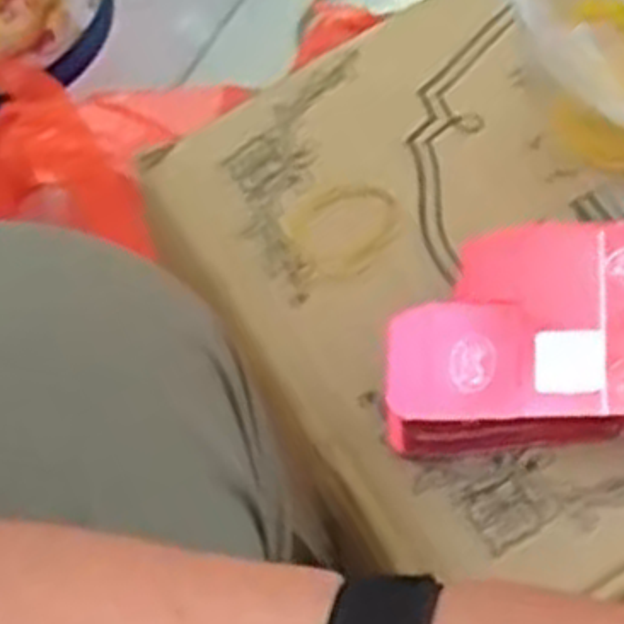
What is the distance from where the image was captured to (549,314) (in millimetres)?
478

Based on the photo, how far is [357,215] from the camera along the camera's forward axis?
548 mm

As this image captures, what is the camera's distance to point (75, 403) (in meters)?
0.412

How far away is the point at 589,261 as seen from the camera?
0.482 meters

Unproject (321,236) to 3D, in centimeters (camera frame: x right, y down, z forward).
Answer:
(0.4, -3.2, 55.1)

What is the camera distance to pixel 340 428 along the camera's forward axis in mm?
517

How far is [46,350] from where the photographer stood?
1.317ft

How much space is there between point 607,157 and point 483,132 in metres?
0.056

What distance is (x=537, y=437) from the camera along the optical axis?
46.8cm

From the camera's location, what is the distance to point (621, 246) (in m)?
0.481

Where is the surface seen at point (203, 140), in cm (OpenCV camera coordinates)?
(-4.8, -7.8, 59.4)

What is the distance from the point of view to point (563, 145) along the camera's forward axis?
1.778ft

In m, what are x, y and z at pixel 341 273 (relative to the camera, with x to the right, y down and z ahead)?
(0.013, -0.016, 0.539)
